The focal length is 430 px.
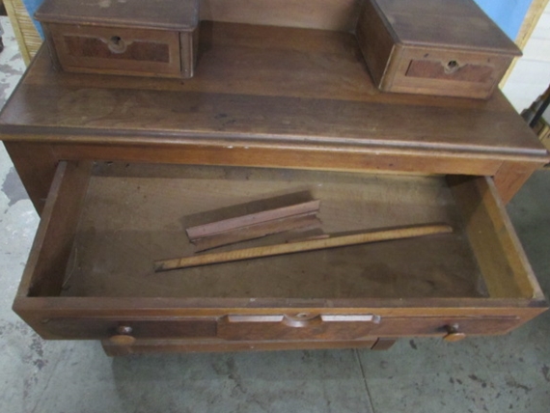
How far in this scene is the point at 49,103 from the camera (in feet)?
2.56

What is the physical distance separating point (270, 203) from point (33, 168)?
511 mm

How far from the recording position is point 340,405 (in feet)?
3.54

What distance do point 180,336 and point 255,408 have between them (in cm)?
41

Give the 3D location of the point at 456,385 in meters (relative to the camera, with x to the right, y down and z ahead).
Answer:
(0.49, 0.48, 1.15)

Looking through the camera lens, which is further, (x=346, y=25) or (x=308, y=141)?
(x=346, y=25)

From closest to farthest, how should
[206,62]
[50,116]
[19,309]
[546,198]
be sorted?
[19,309], [50,116], [206,62], [546,198]

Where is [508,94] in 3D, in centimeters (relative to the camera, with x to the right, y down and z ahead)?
(85, -41, 157)

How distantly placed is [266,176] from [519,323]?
0.64m

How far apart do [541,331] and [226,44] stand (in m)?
1.22

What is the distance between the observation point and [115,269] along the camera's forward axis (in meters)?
0.88

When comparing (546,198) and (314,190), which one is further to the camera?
(546,198)

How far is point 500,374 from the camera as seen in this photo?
1.18m

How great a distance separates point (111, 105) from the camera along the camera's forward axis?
0.80 meters

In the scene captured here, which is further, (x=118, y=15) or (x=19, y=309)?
(x=118, y=15)

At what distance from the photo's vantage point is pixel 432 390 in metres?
1.13

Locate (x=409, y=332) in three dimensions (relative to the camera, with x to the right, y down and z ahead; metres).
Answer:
(0.26, 0.24, 0.83)

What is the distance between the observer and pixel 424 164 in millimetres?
869

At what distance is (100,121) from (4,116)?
0.53 ft

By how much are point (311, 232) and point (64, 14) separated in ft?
2.17

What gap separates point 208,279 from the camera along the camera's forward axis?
0.90m

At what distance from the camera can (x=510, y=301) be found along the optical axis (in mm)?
759

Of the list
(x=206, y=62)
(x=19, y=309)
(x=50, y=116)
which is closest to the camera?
(x=19, y=309)
